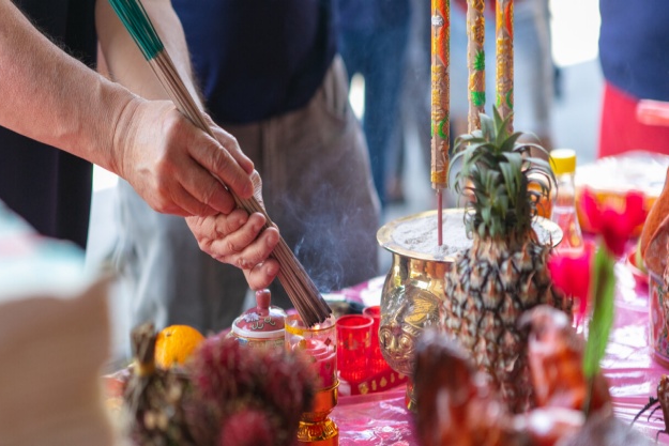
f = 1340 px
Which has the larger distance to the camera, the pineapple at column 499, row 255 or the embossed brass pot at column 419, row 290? The embossed brass pot
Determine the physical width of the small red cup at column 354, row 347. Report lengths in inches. ~1.4 in
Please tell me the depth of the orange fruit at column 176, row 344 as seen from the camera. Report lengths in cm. ~134.2 cm
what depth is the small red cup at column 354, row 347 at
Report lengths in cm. ~143.7 cm
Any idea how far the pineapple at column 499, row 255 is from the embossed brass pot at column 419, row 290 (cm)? ~25.2 cm
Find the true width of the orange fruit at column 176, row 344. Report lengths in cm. ~5.3 cm
